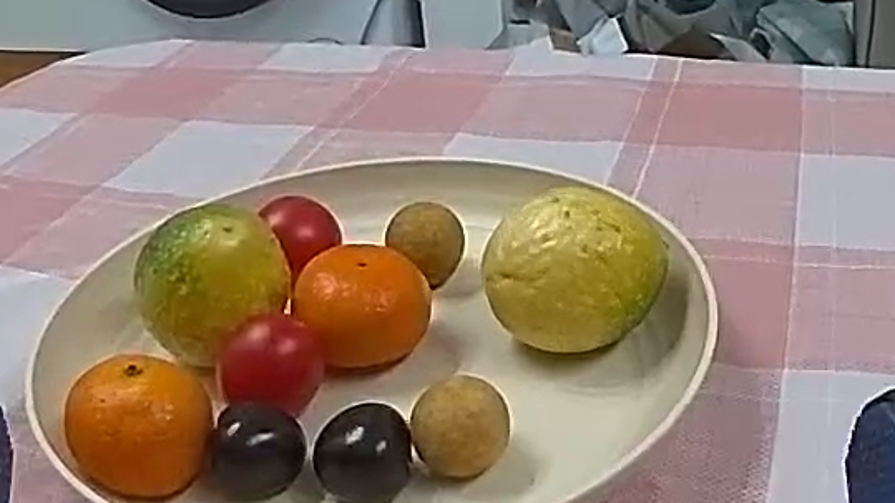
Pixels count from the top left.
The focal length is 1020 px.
Q: Any idea how far the cream plate at (x=590, y=419) is from the green-yellow round fruit at (x=580, y=261)? Answer in inches.
A: 1.7 inches
Q: Is the green-yellow round fruit at (x=580, y=261) more than 1.5 inches in width?
A: yes
Q: From the camera, how far is the green-yellow round fruit at (x=580, y=261)? Answer in inches.
A: 10.9 inches
Q: i need the depth for the cream plate at (x=590, y=419)
Answer in inches.
A: 10.5 inches
